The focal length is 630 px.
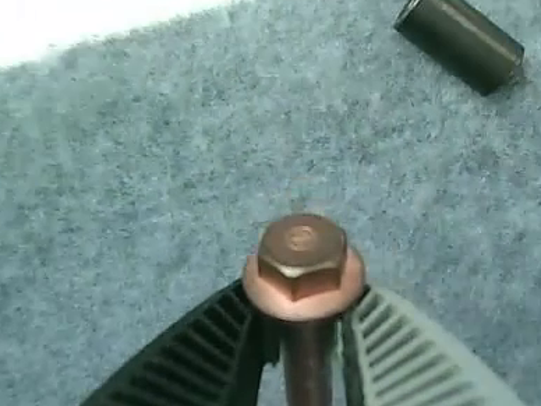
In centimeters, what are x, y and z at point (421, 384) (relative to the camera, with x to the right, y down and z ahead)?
(2.2, 2.7, 9.3)

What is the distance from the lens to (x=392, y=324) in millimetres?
108

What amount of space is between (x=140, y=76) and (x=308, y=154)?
58 millimetres

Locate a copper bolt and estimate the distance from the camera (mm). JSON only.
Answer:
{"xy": [307, 327], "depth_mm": 113}

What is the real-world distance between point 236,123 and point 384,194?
5.3 cm

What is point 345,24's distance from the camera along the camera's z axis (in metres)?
0.185

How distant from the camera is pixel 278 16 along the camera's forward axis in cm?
18.8

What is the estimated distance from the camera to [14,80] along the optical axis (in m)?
0.208

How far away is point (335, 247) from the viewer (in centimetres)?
11.1

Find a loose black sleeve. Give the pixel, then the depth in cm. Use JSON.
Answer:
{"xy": [462, 34], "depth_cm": 16.6}

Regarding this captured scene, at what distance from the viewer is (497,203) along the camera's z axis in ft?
0.642

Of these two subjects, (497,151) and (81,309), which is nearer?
(497,151)

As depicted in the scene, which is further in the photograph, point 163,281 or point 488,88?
point 163,281

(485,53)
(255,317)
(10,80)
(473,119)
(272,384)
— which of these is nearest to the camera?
(255,317)

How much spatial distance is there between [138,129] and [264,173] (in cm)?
4.3

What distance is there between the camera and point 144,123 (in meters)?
0.206

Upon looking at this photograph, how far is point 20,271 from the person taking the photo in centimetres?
23.2

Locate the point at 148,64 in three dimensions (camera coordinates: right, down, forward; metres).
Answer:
(-0.038, -0.043, 0.199)

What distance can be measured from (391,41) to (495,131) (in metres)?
0.043
